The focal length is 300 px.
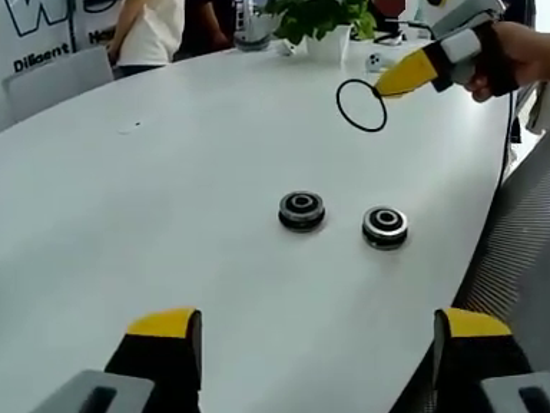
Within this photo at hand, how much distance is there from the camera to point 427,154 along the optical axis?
38.2cm

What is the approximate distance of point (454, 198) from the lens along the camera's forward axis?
30.0 cm

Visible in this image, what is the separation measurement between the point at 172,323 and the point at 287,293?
0.466 ft

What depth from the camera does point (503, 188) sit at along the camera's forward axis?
0.307 meters

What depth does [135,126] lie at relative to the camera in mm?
541

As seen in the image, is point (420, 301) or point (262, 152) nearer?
point (420, 301)

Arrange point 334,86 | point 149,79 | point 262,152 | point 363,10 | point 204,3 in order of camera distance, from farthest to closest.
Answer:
point 204,3 → point 149,79 → point 363,10 → point 334,86 → point 262,152

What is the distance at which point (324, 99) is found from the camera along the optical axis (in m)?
0.580

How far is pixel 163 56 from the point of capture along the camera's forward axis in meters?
1.063

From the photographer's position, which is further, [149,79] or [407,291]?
[149,79]

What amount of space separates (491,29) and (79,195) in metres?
0.515

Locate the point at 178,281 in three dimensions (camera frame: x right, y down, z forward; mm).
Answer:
(-84, 65, 247)

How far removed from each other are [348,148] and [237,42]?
0.994 m

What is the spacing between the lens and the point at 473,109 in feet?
1.727

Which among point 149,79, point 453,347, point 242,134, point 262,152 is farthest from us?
point 149,79

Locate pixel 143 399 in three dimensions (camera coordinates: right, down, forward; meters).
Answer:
(-0.035, 0.048, 0.059)

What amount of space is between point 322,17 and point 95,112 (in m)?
0.696

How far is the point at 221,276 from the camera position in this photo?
250 mm

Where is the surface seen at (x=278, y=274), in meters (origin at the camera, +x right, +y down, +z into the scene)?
(0.002, 0.056, 0.247)

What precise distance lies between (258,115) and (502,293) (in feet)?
1.525

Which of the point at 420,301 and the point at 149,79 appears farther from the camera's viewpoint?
the point at 149,79

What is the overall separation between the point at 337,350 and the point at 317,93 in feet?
1.797

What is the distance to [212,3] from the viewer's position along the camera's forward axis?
1.238 metres
